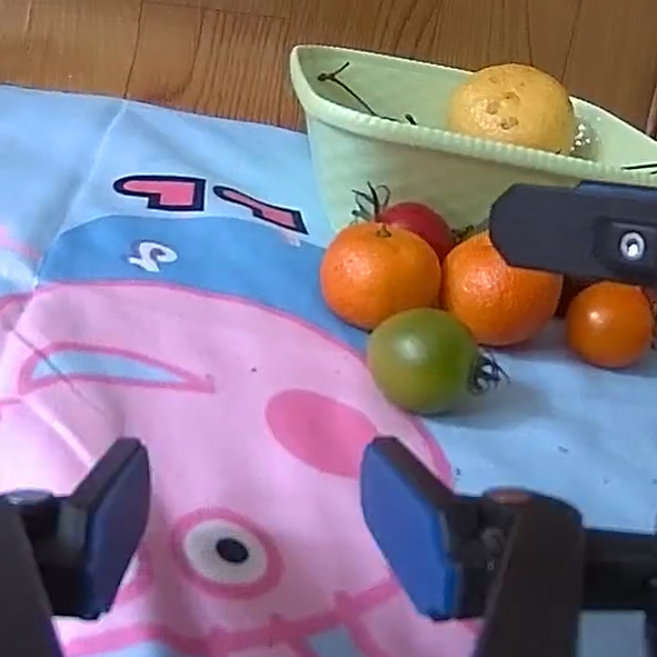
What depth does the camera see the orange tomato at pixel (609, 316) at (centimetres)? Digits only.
25.6
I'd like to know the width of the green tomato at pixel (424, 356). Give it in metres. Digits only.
0.029
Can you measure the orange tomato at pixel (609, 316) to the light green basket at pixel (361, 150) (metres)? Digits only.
0.105
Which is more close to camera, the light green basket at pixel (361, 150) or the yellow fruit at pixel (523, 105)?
light green basket
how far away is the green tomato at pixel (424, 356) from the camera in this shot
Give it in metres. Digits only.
0.215
